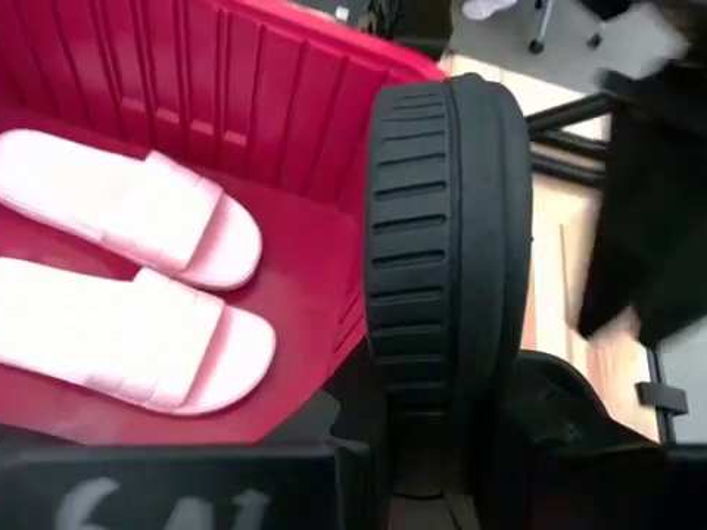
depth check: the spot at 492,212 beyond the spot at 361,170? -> no
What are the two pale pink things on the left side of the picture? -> They are a pair of slide sandals.
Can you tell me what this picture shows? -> A pair of pale pink slide sandals lies in a red bin, with a black ribbed object in front and blurry dark equipment over a wooden surface on the right.
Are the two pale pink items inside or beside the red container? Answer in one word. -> Inside
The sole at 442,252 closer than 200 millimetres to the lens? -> yes
